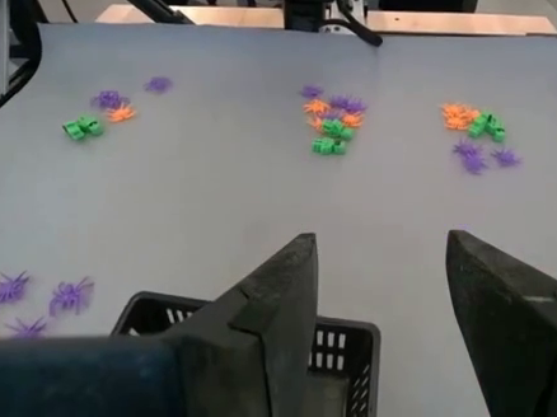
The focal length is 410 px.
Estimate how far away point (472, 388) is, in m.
0.269
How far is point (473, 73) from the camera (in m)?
0.549
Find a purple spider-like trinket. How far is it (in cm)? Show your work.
Position in the image: (71, 295)
Edge pixels: (53, 297), (89, 295)
Size in the image = sqrt((89 - 53)^2 + (297 - 295)^2) = 36 px
Actual size: about 2.7 cm
Distance = focal length * actual size / size in the image = 410 * 2.7 / 36 = 30.8 cm
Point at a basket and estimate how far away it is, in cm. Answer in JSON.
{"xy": [343, 359], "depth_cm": 26.0}
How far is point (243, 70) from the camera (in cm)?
54.4
